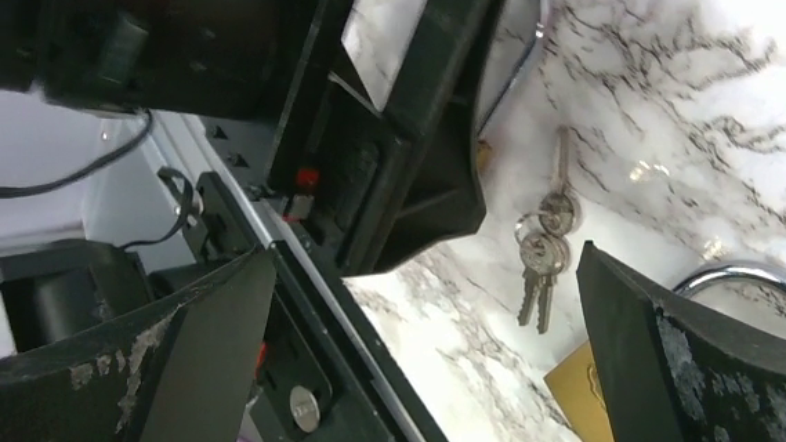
Am I to the right of the key located at <544, 253>, meaning I should slide left? Answer: no
How far is the key located at <544, 253> beyond where the jaws currently end, along the gripper axis? Answer: 47 millimetres
